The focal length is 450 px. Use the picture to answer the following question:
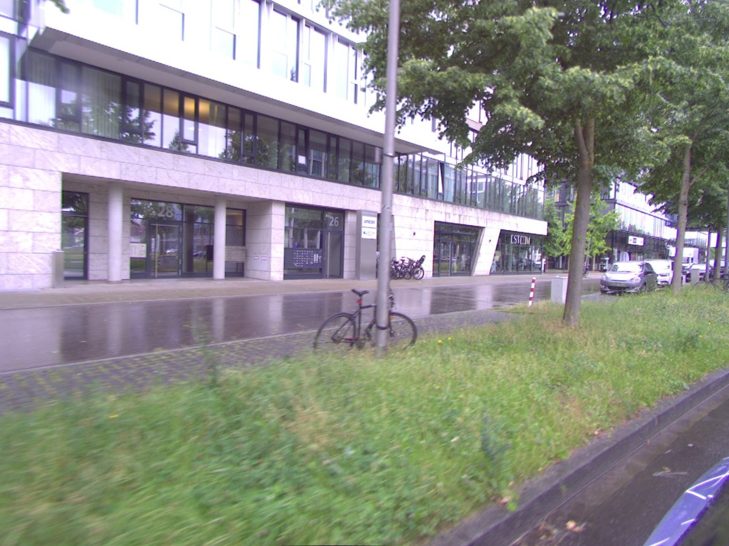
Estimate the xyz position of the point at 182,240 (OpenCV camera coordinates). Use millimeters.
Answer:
(-8517, -1493, 20608)

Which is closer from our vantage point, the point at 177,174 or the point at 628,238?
the point at 177,174

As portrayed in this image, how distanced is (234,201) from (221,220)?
7.31ft

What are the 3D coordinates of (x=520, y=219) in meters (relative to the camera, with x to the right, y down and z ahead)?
(12.12, -3.98, 36.05)

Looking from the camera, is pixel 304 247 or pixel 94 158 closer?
pixel 94 158

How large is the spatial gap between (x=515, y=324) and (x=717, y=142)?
41.4ft

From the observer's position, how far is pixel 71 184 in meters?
15.4

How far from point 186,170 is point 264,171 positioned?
3477 mm

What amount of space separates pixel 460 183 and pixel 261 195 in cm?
1591

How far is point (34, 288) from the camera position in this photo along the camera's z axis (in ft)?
41.8

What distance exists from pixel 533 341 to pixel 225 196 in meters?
14.7

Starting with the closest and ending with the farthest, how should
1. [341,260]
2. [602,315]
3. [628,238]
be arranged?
[602,315] < [341,260] < [628,238]

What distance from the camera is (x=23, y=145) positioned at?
12.6m

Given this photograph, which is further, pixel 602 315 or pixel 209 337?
pixel 602 315

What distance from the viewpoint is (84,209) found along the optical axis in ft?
53.2

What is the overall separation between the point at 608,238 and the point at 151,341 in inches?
2685

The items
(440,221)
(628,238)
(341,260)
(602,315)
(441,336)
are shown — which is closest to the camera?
(441,336)

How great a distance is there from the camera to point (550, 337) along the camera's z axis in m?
6.35

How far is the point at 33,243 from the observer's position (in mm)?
12901

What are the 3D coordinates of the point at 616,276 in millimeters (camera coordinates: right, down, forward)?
(10772, 154, 20138)

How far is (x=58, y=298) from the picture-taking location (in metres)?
10.9

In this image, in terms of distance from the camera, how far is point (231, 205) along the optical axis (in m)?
20.1

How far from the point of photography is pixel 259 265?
20.1 m
